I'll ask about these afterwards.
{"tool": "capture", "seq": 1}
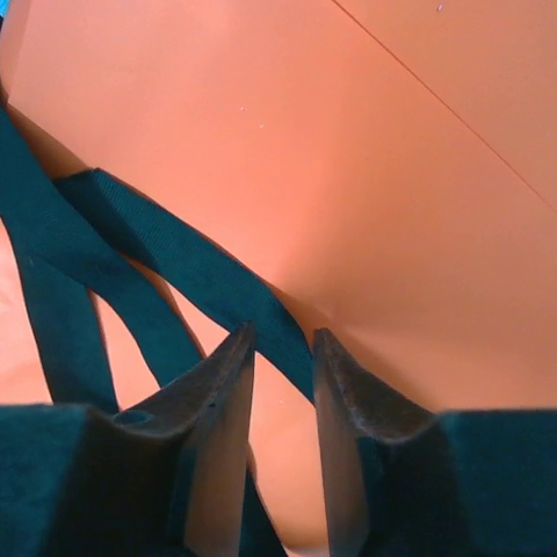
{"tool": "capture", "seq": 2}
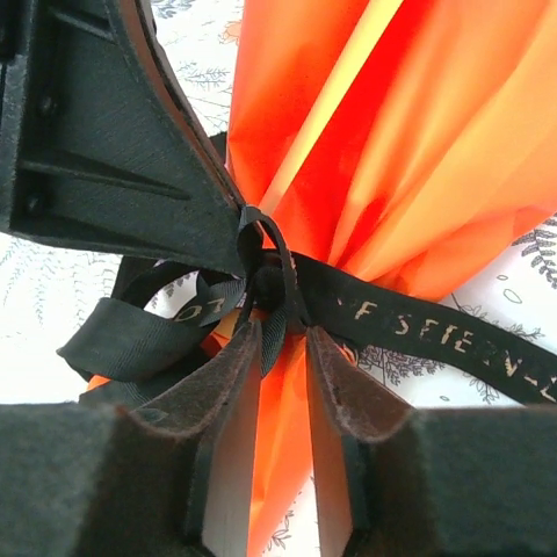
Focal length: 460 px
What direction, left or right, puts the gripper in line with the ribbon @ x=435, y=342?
The ribbon @ x=435, y=342? right.
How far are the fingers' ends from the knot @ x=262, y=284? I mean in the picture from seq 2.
The gap is 2.5 cm.
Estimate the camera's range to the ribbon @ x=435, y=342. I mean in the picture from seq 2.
18.4 cm or so.
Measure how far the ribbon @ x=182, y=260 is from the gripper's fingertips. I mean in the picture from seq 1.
4.2 cm in a straight line.
